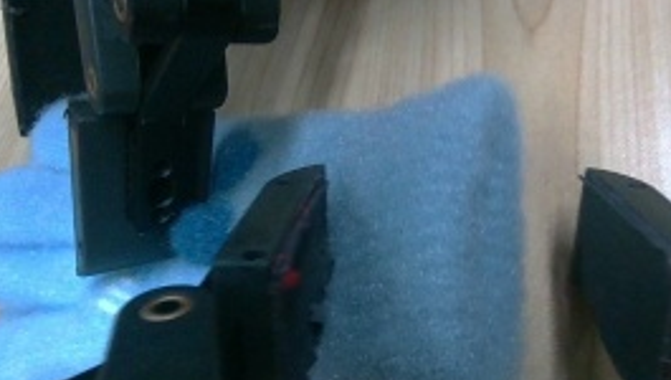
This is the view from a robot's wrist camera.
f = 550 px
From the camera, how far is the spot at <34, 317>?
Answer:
13.0 centimetres
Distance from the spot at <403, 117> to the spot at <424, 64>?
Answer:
3.7 centimetres
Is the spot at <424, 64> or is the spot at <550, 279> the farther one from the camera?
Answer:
the spot at <424, 64>
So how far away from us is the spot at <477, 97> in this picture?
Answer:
12.1 centimetres
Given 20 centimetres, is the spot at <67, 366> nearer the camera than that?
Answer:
yes
